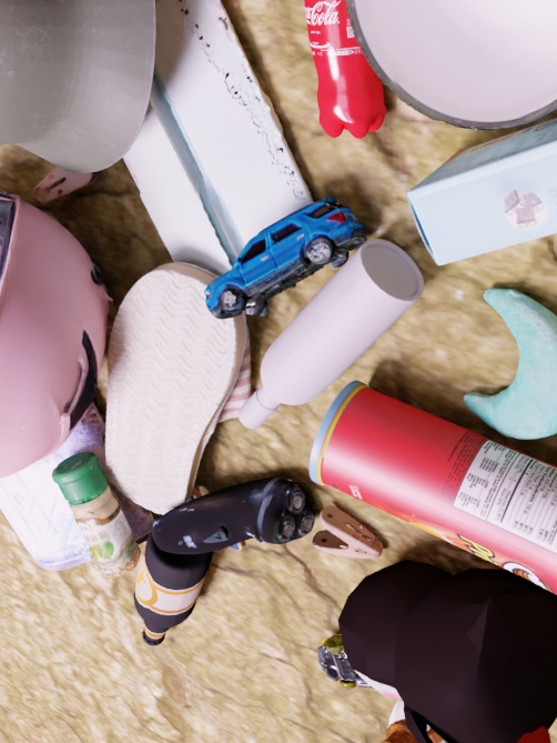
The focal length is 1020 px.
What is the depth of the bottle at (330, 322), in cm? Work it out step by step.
Opposite edges: (239, 422), (407, 254)
True size ≈ 17.2 cm
Size in the image = sqrt((407 - 239)^2 + (422 - 254)^2) = 238 px
Distance = focal length * true size / size in the image = 1020 * 17.2 / 238 = 73.7 cm
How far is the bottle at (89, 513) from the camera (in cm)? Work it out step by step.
Opposite edges: (70, 456), (127, 570)
True size ≈ 11.1 cm
Size in the image = sqrt((127 - 70)^2 + (570 - 456)^2) = 127 px
Distance = focal length * true size / size in the image = 1020 * 11.1 / 127 = 89.1 cm
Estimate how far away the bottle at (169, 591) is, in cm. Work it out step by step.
Opposite edges: (176, 554), (154, 645)
True size ≈ 8.7 cm
Size in the image = sqrt((176 - 154)^2 + (645 - 554)^2) = 94 px
Distance = focal length * true size / size in the image = 1020 * 8.7 / 94 = 94.4 cm
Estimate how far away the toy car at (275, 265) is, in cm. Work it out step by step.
Opposite edges: (207, 307), (353, 215)
True size ≈ 11.8 cm
Size in the image = sqrt((353 - 207)^2 + (307 - 215)^2) = 173 px
Distance = focal length * true size / size in the image = 1020 * 11.8 / 173 = 69.6 cm
